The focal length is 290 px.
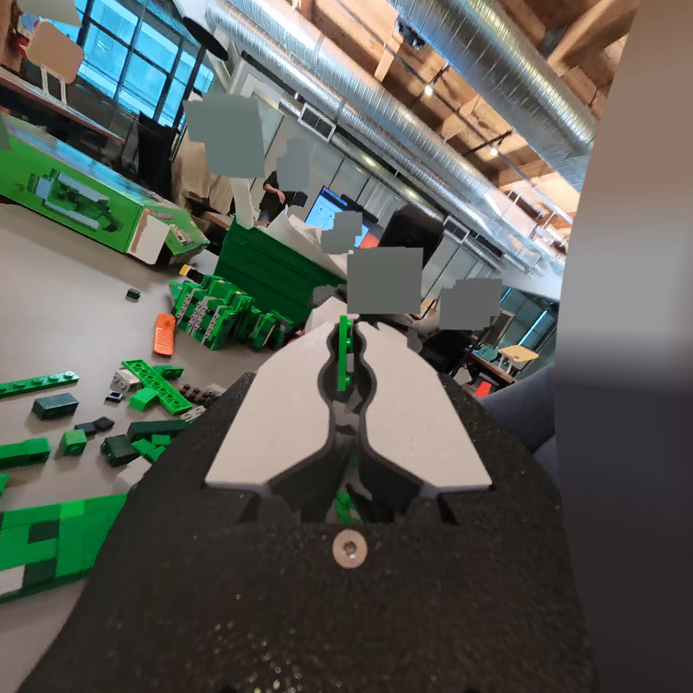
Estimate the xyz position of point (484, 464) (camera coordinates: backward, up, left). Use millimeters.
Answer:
(-68, -27, -32)

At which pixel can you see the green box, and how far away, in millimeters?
[86, 202], 388 millimeters

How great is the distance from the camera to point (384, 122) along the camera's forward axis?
410.1cm

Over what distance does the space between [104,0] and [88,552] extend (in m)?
7.214

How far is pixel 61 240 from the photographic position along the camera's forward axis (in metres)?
0.358

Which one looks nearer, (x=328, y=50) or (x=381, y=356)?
(x=381, y=356)

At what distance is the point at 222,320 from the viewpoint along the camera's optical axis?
1.028 feet

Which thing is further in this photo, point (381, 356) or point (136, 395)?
point (136, 395)

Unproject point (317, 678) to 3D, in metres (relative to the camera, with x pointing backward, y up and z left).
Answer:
(-0.037, -0.043, 0.004)

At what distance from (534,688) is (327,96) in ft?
18.635

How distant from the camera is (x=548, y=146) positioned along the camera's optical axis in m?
2.602

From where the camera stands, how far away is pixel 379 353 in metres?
0.105

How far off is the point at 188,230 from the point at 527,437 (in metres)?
0.641

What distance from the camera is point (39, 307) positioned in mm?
236

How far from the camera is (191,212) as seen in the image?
1857 mm

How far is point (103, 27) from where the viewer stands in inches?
165.35

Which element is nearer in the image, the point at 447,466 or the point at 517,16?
the point at 447,466

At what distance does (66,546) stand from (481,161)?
18.829 feet
